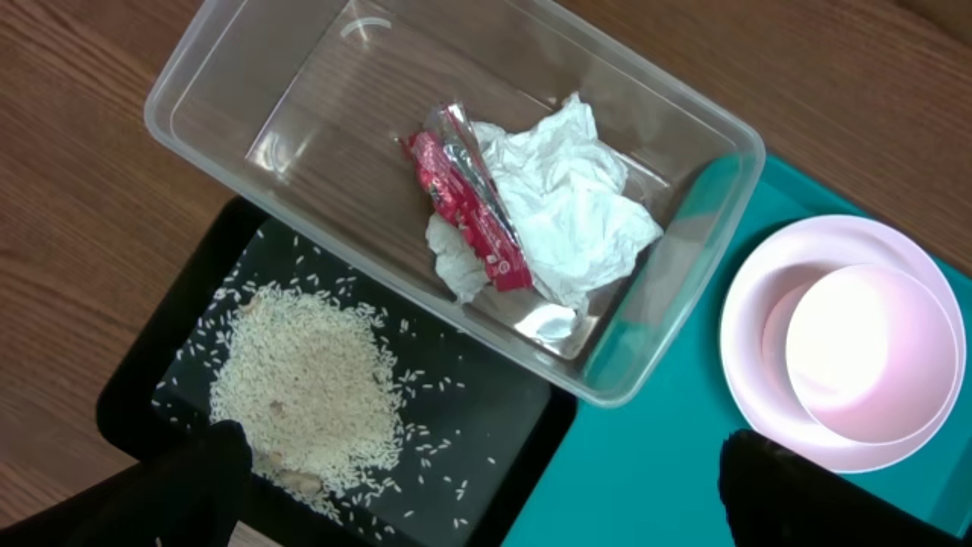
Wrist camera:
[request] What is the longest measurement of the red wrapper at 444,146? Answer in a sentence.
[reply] A ruler laid along the red wrapper at 444,146 would read about 124 mm.
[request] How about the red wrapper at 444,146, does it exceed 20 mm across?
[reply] Yes
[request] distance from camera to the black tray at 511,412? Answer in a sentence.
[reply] The z-distance from the camera to the black tray at 511,412 is 362 mm.
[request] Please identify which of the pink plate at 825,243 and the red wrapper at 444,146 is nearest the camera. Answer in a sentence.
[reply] When the pink plate at 825,243 and the red wrapper at 444,146 are compared by distance to the camera, the closer is the red wrapper.
